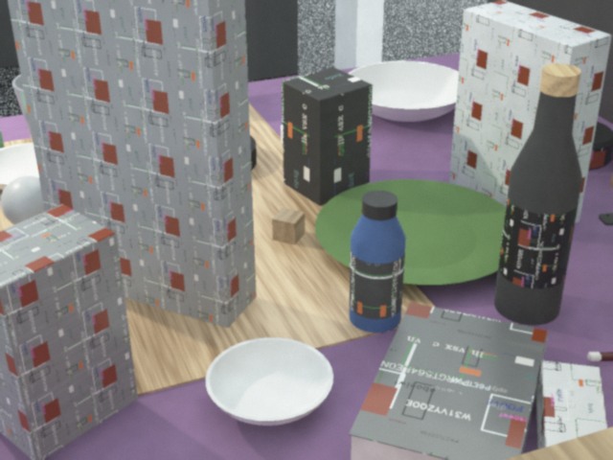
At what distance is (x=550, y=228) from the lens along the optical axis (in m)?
0.755

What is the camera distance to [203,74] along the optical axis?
2.237 feet

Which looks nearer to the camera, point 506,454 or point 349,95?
point 506,454

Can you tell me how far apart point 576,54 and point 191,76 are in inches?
14.85

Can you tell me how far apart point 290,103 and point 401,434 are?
44.5 centimetres

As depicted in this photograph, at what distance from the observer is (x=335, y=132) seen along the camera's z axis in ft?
3.152

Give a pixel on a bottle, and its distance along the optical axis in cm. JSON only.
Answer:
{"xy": [376, 264], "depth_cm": 75.8}

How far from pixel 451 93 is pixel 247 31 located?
1935mm

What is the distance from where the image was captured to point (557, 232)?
2.488ft

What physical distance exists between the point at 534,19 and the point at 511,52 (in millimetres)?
42

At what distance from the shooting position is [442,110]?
1.157m

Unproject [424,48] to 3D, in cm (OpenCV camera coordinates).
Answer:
(45.7, -70.1, 345.0)

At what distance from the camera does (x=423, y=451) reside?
62.8cm

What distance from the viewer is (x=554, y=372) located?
0.694 metres

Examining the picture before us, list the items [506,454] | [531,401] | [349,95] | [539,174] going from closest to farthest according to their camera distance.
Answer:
1. [506,454]
2. [531,401]
3. [539,174]
4. [349,95]

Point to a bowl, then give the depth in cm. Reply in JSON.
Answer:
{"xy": [269, 380], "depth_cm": 73.3}

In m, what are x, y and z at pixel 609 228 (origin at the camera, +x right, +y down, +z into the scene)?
(0.323, -0.002, 0.954)

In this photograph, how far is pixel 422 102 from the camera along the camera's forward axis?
1.245 meters

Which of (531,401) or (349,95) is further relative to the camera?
(349,95)
